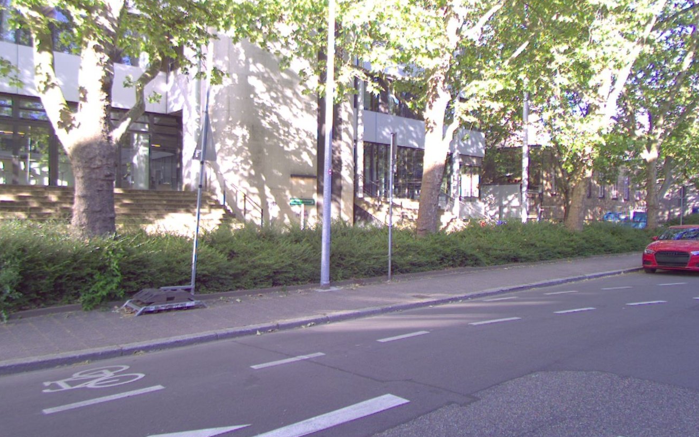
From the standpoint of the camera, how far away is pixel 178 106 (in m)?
20.9

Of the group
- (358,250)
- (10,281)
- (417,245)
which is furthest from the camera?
(417,245)

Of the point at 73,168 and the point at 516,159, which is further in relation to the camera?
the point at 516,159

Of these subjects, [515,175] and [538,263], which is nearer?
[538,263]

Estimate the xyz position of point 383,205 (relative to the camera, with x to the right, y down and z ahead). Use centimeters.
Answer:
(148, -54, 2342)

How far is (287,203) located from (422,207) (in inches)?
286

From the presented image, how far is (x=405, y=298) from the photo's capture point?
32.1ft

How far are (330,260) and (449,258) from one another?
3.74 m

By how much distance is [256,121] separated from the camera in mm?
19076

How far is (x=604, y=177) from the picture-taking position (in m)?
51.5

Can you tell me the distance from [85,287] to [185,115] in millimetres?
13768

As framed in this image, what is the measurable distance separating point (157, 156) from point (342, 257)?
1507 centimetres

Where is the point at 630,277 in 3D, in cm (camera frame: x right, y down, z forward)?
(733, 148, 1440)

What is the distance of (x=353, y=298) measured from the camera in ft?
31.4

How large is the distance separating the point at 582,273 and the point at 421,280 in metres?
5.19

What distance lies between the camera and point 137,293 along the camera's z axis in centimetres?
787

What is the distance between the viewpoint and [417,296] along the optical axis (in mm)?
10072

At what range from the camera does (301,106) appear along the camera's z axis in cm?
2040

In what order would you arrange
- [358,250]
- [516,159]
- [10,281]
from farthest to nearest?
[516,159]
[358,250]
[10,281]

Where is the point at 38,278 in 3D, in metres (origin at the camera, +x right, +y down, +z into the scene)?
(-4.44, 0.82, 7.26)

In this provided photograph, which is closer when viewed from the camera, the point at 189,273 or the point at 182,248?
the point at 189,273

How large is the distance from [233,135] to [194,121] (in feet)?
4.76

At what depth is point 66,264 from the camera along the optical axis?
24.4ft
